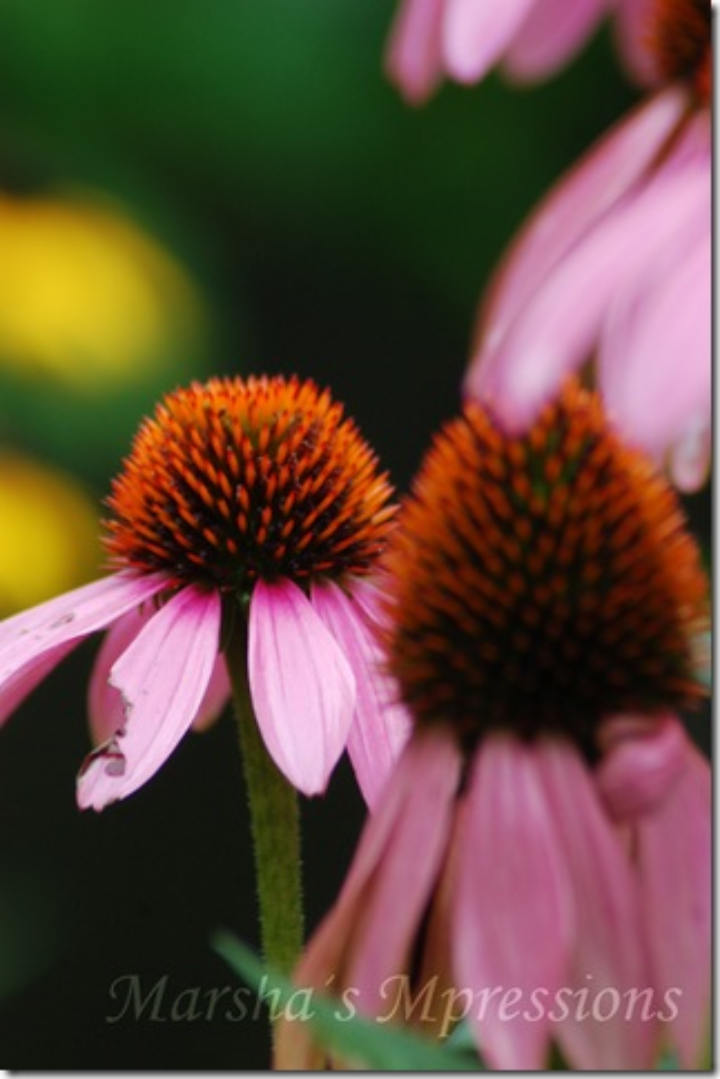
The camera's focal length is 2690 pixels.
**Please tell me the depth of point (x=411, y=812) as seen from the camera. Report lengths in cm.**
Approximately 27.9 centimetres.

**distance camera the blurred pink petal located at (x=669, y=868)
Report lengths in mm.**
Approximately 275 millimetres.

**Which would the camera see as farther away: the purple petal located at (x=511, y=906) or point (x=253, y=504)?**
Looks like point (x=253, y=504).

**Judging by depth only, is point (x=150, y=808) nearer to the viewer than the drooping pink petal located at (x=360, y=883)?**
no

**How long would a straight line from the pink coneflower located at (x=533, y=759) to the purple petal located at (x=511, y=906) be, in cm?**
Best guess: 1.6 centimetres.

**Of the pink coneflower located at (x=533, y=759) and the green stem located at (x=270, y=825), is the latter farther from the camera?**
yes

